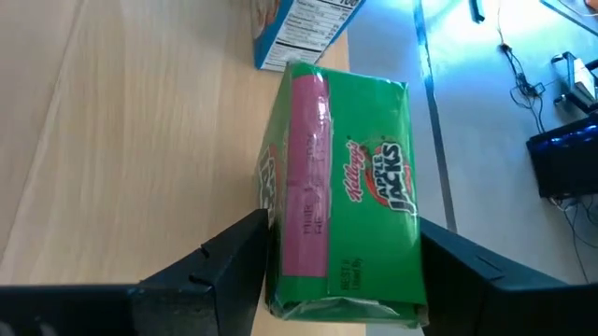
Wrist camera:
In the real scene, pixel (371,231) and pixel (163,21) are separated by 20.7 centimetres, point to point.
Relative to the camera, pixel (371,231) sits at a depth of 7.9 centimetres.
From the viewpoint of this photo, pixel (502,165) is 207.5 centimetres away.
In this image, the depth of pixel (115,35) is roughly 18.9 centimetres.
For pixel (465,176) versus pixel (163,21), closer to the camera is pixel (163,21).
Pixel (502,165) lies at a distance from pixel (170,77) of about 237.6 centimetres.
